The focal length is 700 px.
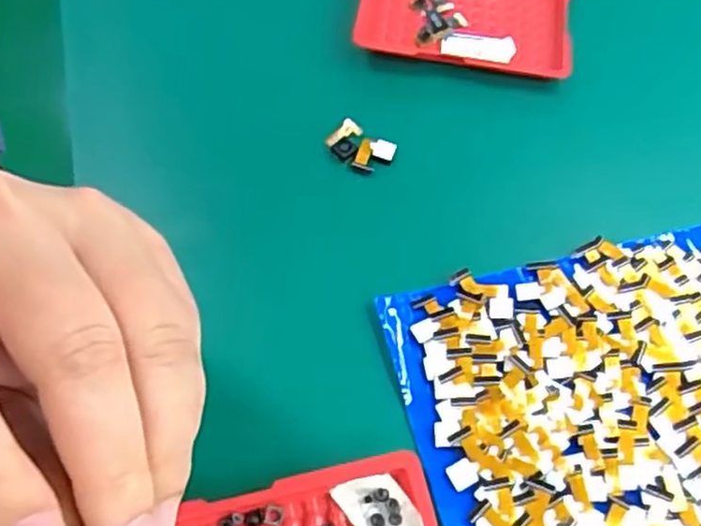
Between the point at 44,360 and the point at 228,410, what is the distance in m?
0.123

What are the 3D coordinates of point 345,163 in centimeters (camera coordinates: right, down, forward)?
(-0.2, -4.2, 30.2)

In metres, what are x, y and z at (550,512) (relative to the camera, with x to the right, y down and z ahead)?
(0.067, 0.084, 0.234)

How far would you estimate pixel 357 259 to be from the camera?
0.945ft

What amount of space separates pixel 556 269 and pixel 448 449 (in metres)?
0.085

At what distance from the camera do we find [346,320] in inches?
10.87

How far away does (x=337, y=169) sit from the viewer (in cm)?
30.4

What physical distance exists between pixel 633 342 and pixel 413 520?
10.7 cm

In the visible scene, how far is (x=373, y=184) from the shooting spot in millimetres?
300

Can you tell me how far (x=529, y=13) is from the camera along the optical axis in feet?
1.135

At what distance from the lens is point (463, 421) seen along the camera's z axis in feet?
0.808

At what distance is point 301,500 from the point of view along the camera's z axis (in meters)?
0.235

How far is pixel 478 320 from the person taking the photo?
0.866 ft

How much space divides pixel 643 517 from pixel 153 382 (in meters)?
0.174

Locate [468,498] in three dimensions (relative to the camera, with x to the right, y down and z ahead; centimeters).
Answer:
(4.0, 8.0, 23.7)

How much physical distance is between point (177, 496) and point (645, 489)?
0.535ft

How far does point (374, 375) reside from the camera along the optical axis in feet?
0.862
